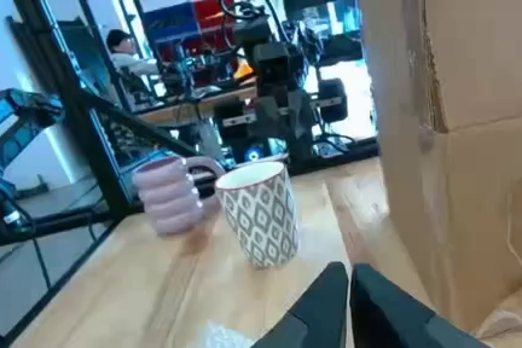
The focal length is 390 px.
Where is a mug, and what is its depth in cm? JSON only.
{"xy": [174, 207], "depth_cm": 54.5}
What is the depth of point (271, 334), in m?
0.065
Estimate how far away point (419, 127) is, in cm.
25.4
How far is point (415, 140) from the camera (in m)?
0.275
